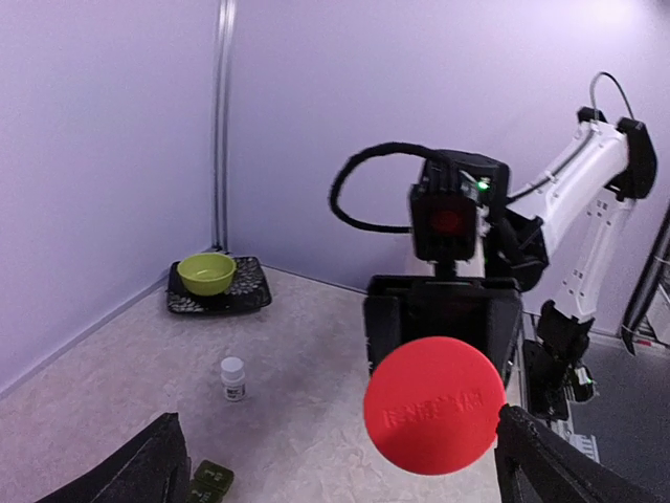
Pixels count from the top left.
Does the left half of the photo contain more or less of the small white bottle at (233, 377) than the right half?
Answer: more
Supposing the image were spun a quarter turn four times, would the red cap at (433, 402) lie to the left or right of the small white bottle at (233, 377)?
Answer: right
